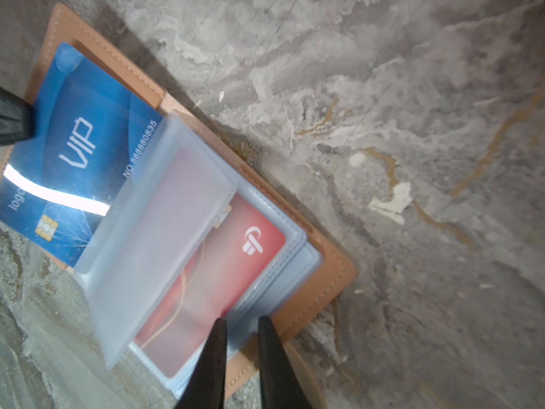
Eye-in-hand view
Q: Measure the blue credit card near <68, 169> for me, longest side.
1. 8.3 centimeters
2. 5.8 centimeters
3. 11.8 centimeters
4. 17.0 centimeters
A: 1
Q: How far would I have to move to get from the blue credit card near <68, 169> to the red card near <238, 248> in a straight line?
1. 40.3 centimeters
2. 8.4 centimeters
3. 18.4 centimeters
A: 2
Q: Would you mind estimating how wide the blue credit card near <68, 169> is?
1. 4.5 centimeters
2. 7.1 centimeters
3. 11.4 centimeters
A: 1
Q: To grasp the red card near <238, 248>, what opening width is needed?
1. 1.1 centimeters
2. 0.5 centimeters
3. 2.4 centimeters
A: 3
